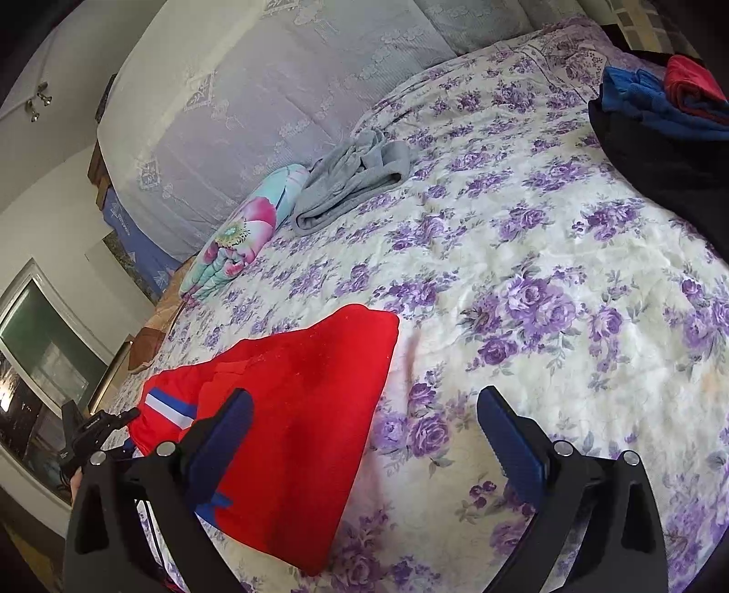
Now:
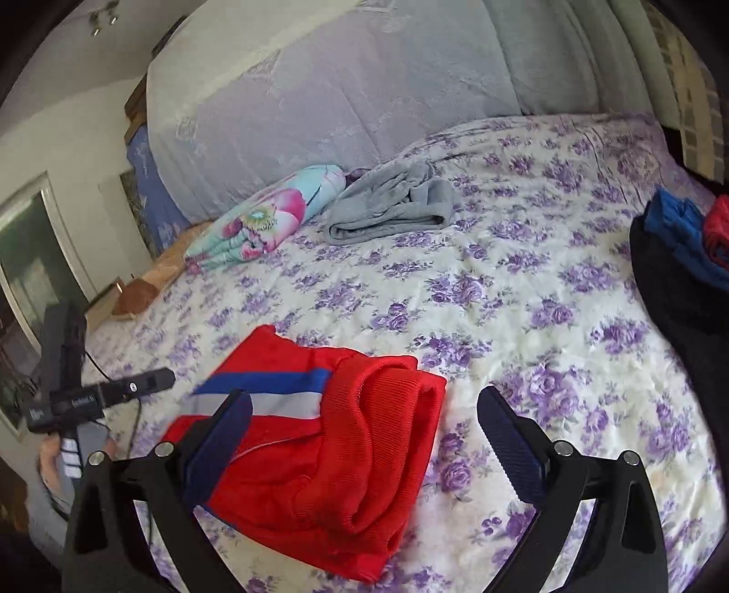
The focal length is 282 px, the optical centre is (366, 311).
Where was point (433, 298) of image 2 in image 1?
[394, 247]
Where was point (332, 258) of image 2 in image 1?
[304, 248]
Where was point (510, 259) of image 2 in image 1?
[470, 185]
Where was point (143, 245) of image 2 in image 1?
[144, 298]
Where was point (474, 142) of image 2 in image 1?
[417, 96]
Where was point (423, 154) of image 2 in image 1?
[373, 124]
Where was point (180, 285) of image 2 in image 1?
[181, 321]
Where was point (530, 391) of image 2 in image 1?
[509, 308]
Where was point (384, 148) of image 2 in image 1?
[336, 132]
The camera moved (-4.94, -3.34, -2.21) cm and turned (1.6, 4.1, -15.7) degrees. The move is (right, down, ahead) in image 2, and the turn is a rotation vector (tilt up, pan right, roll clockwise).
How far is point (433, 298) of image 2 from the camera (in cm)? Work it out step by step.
Match in image 1: (394, 247)
Lens distortion: small
Without the rotation = (394, 247) rotated by (-1.6, -4.1, 15.7) degrees = (389, 263)
Parallax in x = 389 - 433 = -44 px
Pixels from centre = 389 - 366 = 23 px
Depth = (focal length × move right - pixels from centre × move ahead) / parallax = (282 × (-4.94) - 23 × (-2.21)) / (-44) = (-1393.08 - (-50.83)) / (-44) = -1342.25 / (-44) = 30.5 cm
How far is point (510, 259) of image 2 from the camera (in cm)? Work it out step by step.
Match in image 1: (470, 185)
Lens distortion: too large to triangulate
Depth ≈ 31.0 cm
